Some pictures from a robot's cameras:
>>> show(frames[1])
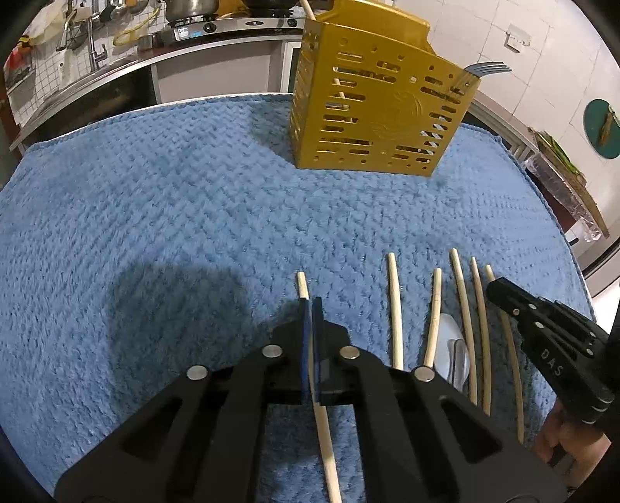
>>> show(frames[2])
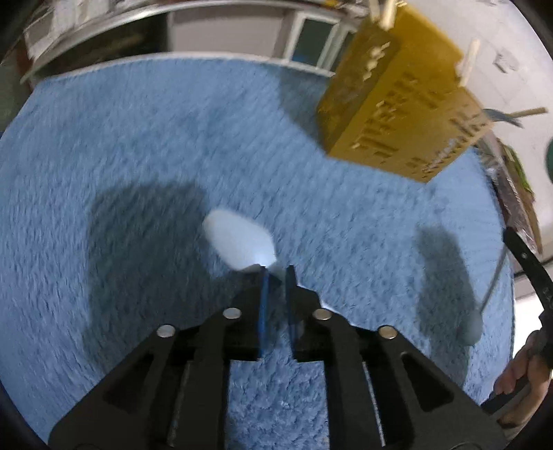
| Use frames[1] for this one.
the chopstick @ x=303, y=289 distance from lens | 14 centimetres |
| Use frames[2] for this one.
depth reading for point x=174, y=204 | 14 centimetres |
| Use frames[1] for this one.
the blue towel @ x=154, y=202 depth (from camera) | 16 centimetres |
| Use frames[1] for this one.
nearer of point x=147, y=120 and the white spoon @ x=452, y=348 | The white spoon @ x=452, y=348 |
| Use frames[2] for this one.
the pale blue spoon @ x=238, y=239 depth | 13 centimetres |
